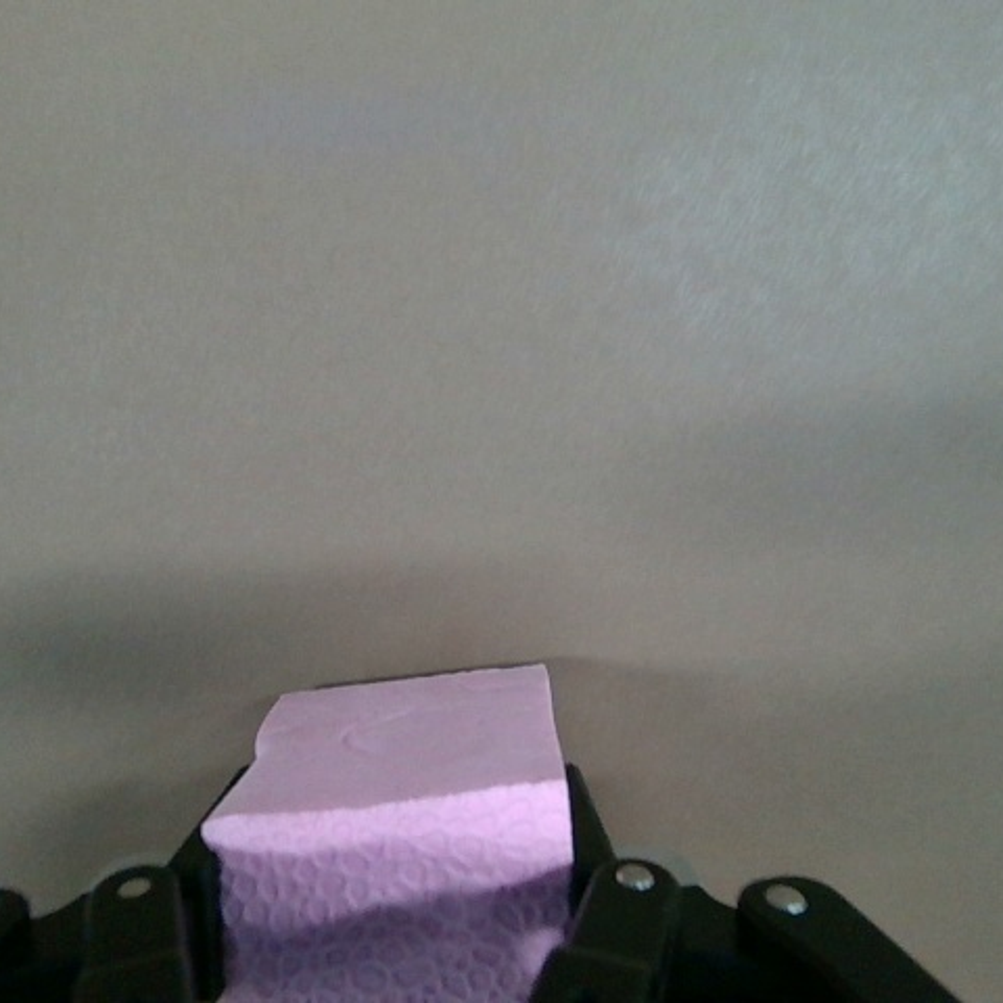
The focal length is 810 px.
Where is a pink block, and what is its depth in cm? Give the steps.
Pixel: (389, 841)
Edge pixels: (223, 863), (570, 828)
Size in the image = √((570 − 223)² + (863 − 828)²) = 349 px
Actual size ≈ 5.1 cm
Depth = focal length × actual size / size in the image = 810 × 5.1 / 349 = 11.8 cm
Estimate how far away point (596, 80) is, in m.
0.174
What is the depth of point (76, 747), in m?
0.197
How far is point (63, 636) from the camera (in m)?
0.194
